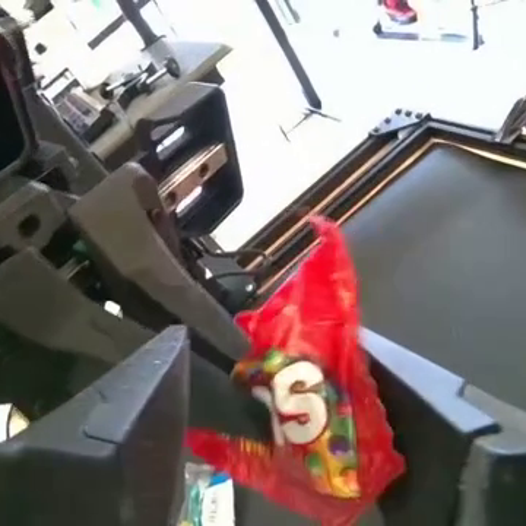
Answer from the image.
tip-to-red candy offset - 1 cm to the right; 1 cm down; 2 cm back
